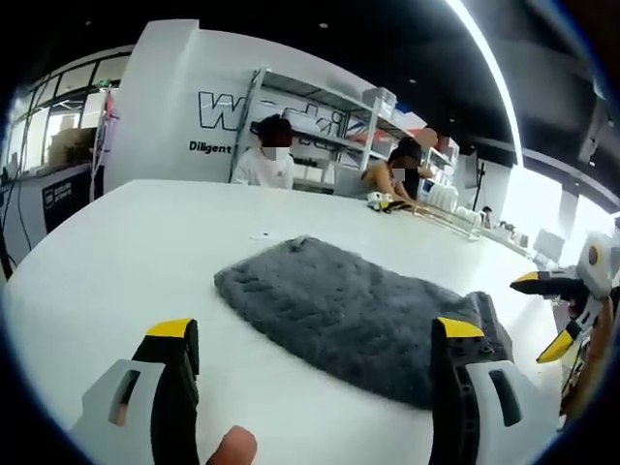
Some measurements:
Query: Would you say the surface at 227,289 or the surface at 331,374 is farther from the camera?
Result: The surface at 227,289 is the more distant one.
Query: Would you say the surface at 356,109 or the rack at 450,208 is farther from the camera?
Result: The surface at 356,109 is the more distant one.
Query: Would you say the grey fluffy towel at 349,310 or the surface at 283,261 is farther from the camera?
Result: The surface at 283,261 is the more distant one.
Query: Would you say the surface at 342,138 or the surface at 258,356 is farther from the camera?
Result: The surface at 342,138 is the more distant one.
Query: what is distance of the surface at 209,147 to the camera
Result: Estimated at 209.1 cm.
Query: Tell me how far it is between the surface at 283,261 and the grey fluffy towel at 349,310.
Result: Estimated: 10.4 cm.
